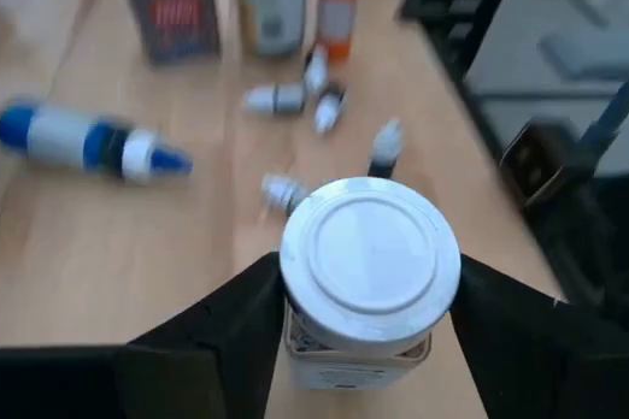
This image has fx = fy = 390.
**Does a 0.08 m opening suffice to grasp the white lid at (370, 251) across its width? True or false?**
True

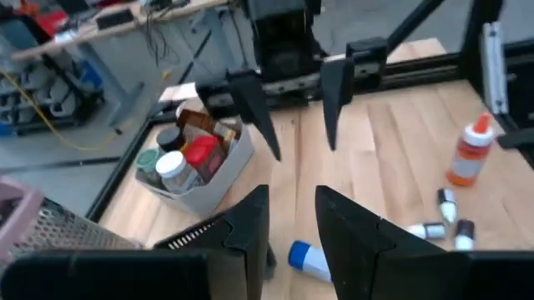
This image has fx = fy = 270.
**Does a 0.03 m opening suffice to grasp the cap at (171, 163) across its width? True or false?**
False

